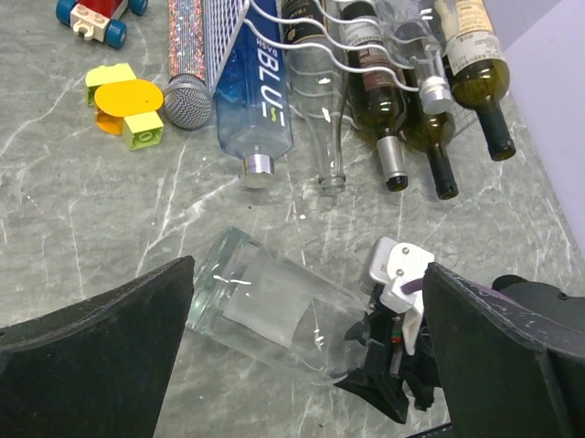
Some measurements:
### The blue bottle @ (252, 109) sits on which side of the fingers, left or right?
Left.

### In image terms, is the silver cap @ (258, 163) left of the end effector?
Yes.

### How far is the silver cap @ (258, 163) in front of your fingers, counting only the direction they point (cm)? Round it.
21 cm.

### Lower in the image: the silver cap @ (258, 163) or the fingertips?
The fingertips.

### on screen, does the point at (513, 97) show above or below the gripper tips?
Above.

